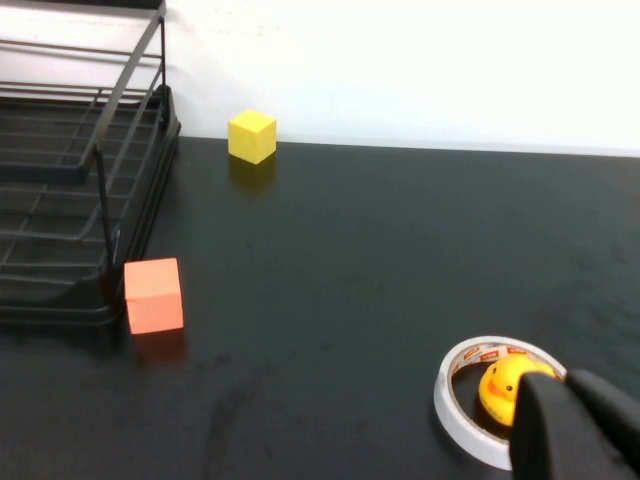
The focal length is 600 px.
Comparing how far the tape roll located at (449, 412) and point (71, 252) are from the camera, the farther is point (71, 252).
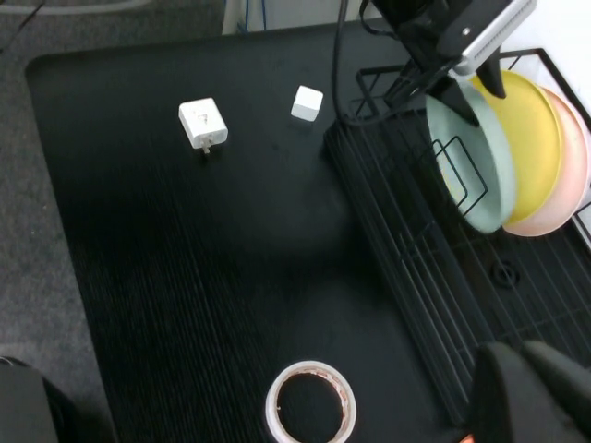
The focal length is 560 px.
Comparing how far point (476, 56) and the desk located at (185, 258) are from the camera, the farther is the desk located at (185, 258).
